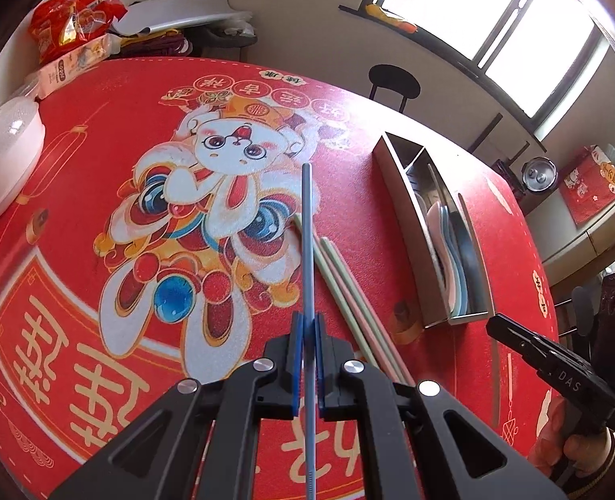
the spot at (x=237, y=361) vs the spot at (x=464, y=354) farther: The spot at (x=464, y=354)
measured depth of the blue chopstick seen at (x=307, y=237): 14.7 cm
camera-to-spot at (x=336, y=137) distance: 34.3 cm
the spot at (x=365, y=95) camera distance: 106.6 cm
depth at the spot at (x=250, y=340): 17.4 cm
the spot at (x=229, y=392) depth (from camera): 6.5 cm
